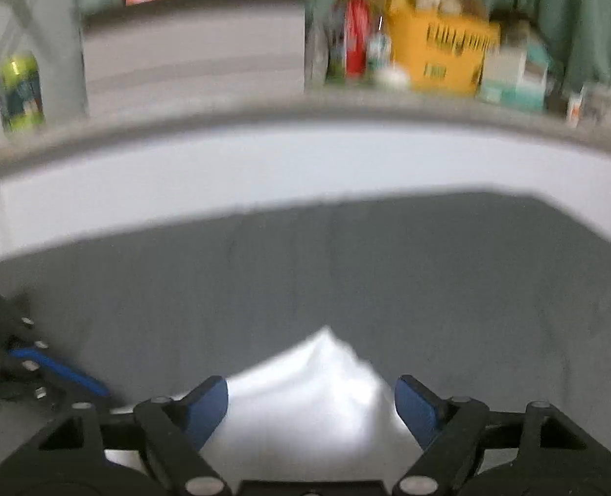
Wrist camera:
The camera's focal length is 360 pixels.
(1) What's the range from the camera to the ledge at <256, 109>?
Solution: Roughly 43.7 centimetres
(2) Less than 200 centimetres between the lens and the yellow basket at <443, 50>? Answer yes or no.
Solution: Yes
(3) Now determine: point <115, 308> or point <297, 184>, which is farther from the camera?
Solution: Point <297, 184>
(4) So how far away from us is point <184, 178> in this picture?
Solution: Roughly 46.2 centimetres
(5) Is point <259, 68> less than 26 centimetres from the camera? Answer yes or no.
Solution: No
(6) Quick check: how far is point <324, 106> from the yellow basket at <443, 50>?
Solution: Roughly 62.2 centimetres
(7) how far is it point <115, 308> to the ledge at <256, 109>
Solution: Roughly 28.8 centimetres
